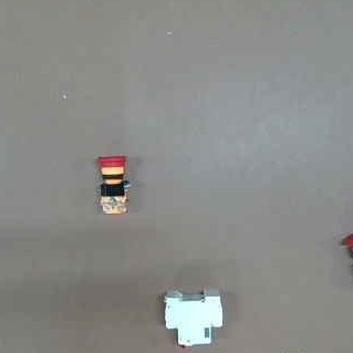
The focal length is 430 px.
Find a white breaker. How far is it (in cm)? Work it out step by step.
Position in the image: (194, 318)
Edge pixels: (164, 319), (223, 317)
Size in the image = √((223 - 164)² + (319 - 317)²) = 59 px
Actual size ≈ 7.9 cm
Distance from the camera = focal length · actual size / size in the image = 430 · 7.9 / 59 = 57.6 cm
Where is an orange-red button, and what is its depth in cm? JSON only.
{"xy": [113, 184], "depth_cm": 57.1}
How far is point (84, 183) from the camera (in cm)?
59.8
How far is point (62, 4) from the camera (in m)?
0.575
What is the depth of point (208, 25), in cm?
57.9
